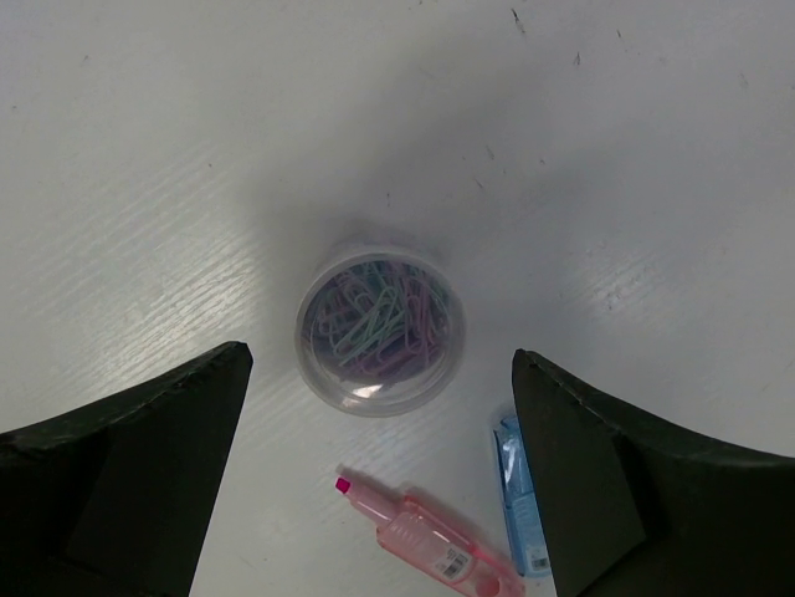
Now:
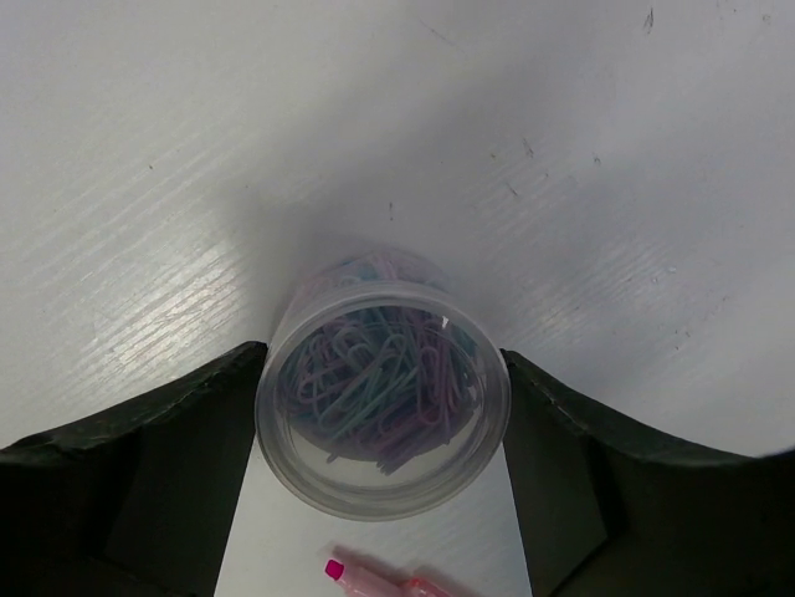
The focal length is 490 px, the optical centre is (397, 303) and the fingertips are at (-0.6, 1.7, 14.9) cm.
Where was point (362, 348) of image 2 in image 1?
[364, 296]
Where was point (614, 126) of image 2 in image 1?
[554, 137]
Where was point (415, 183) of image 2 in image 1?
[406, 179]
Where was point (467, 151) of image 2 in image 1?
[445, 155]
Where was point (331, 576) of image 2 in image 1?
[340, 490]
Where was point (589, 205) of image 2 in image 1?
[537, 196]
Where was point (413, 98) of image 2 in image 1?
[405, 117]
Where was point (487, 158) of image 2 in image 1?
[460, 160]
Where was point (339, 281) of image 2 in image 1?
[348, 251]
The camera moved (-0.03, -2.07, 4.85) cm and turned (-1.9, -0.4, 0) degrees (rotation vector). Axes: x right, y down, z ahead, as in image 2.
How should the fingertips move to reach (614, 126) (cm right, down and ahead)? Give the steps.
Match in image 1: (554, 137)
Lens distortion: small
Corrected for the turn = (554, 137) rotated by (1.9, 0.4, 0) degrees = (560, 118)
Parallax in x = 560 - 614 = -54 px
Pixels from centre = 560 - 397 = 163 px
Depth = (focal length * move right - pixels from centre * move ahead) / parallax = (490 * (-0.03) - 163 * 4.85) / (-54) = (-14.7 - 790.55) / (-54) = -805.25 / (-54) = 14.9 cm
Right of the camera = (x - centre x) * depth / focal length = (614 - 397) * 14.9 / 490 = 6.6 cm
Down from the camera = (y - centre y) * depth / focal length = (126 - 303) * 14.9 / 490 = -5.4 cm
From the fingertips = (right, down, depth) - fingertips = (6.6, -5.4, 14.9) - (-0.6, 1.7, 14.9) = (7.2, -7.1, 0.0) cm
Between the fingers? no
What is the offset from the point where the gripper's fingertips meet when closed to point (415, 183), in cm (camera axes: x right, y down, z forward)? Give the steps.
Match in image 1: (406, 179)
Lens distortion: small
Corrected for the turn = (406, 179) rotated by (1.9, 0.4, 0) degrees = (410, 162)
Parallax in y = 162 - 183 = -21 px
Pixels from centre = 162 - 303 = -141 px
Depth = (focal length * move down - pixels from centre * move ahead) / parallax = (490 * (-2.07) - (-141) * 4.85) / (-21) = (-1014.3 - (-683.85)) / (-21) = -330.45 / (-21) = 15.7 cm
Right of the camera = (x - centre x) * depth / focal length = (415 - 397) * 15.7 / 490 = 0.6 cm
Down from the camera = (y - centre y) * depth / focal length = (183 - 303) * 15.7 / 490 = -3.8 cm
From the fingertips = (right, down, depth) - fingertips = (0.6, -3.8, 15.7) - (-0.6, 1.7, 14.9) = (1.2, -5.5, 0.8) cm
Between the fingers? no
